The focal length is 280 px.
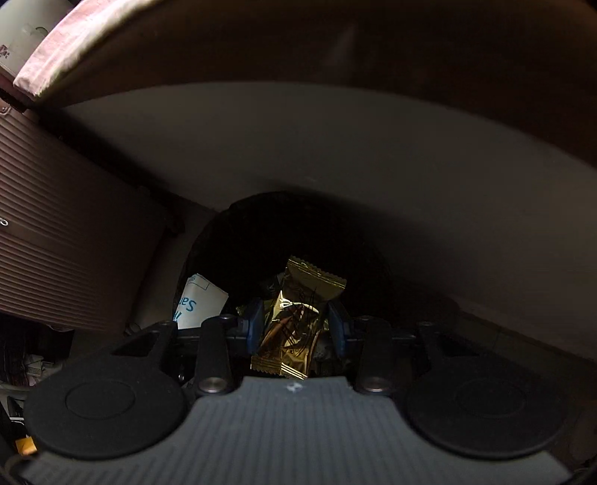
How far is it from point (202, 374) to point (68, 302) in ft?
2.684

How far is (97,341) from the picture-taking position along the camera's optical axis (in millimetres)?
900

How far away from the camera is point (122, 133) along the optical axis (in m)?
0.436

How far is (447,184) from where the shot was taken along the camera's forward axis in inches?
6.90

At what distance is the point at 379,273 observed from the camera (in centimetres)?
27.2

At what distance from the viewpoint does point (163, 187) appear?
35.62 inches

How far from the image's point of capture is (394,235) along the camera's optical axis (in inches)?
12.92

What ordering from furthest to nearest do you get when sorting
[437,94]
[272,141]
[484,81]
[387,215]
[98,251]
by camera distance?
[98,251] > [387,215] > [272,141] > [437,94] > [484,81]

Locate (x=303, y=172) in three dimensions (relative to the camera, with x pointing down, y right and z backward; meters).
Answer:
(-0.069, 0.007, -0.284)

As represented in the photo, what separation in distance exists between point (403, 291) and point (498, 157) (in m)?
0.432

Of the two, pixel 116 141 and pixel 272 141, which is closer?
pixel 272 141

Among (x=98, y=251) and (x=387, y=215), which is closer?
(x=387, y=215)

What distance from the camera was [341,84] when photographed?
0.347ft

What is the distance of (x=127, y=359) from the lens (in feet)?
0.195

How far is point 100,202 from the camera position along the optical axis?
60.0cm

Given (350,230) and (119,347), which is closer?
(119,347)

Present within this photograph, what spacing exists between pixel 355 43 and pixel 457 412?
0.344 feet

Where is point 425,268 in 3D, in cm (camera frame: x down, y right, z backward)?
(4.5, 19.5, -39.0)

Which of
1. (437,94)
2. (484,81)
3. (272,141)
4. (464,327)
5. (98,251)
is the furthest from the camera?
(98,251)

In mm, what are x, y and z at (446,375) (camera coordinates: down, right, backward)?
(33, 36, -55)

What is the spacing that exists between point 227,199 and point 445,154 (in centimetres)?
50.1

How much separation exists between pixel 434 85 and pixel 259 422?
0.111 meters

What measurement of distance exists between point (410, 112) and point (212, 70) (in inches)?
4.29
